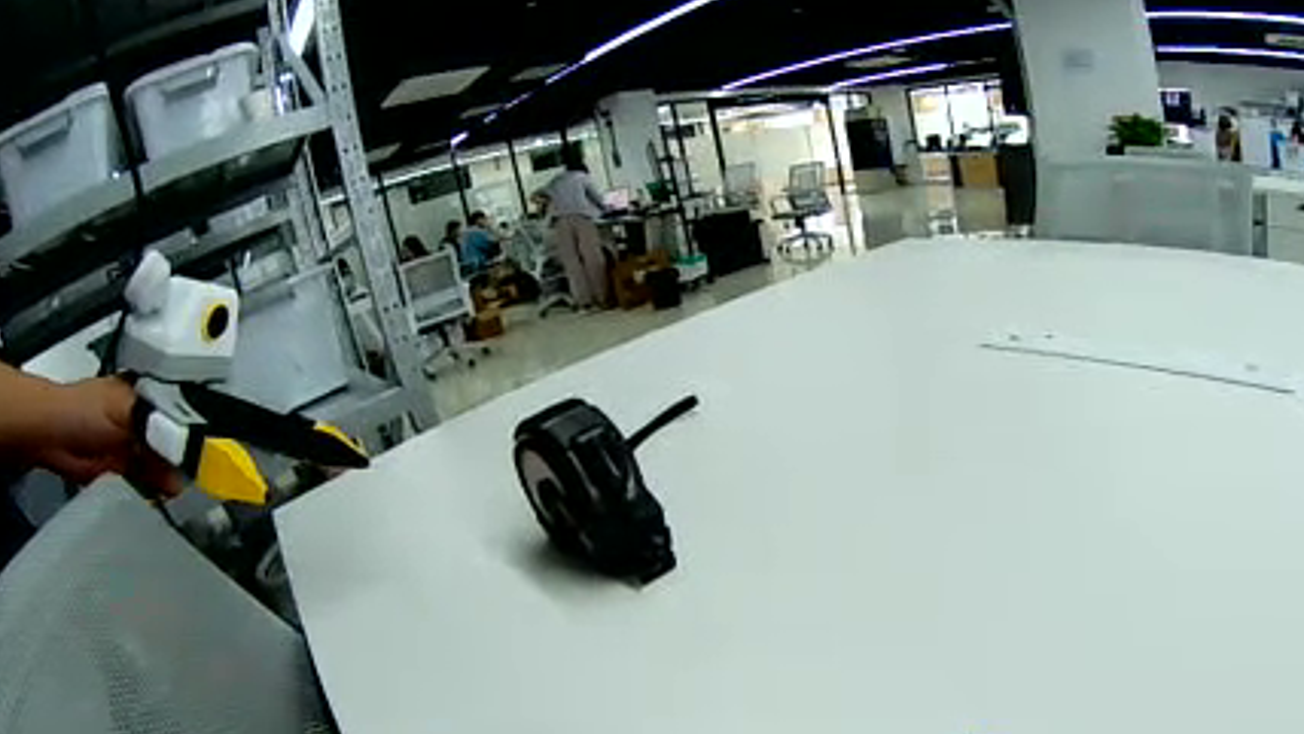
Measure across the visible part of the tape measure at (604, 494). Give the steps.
True span ≈ 8.5 cm
Opposite edges: (604, 415), (604, 574)
Span in the image = 574 − 415 = 159 px
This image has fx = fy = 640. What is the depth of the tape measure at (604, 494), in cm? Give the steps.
Depth = focal length × true span / span in the image = 640 × 8.5 / 159 = 34.2 cm
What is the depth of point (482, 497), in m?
0.475
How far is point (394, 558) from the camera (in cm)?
41.1
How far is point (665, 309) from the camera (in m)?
4.550
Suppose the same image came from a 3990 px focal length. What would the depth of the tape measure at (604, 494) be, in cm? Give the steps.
Depth = focal length × true span / span in the image = 3990 × 8.5 / 159 = 213.3 cm
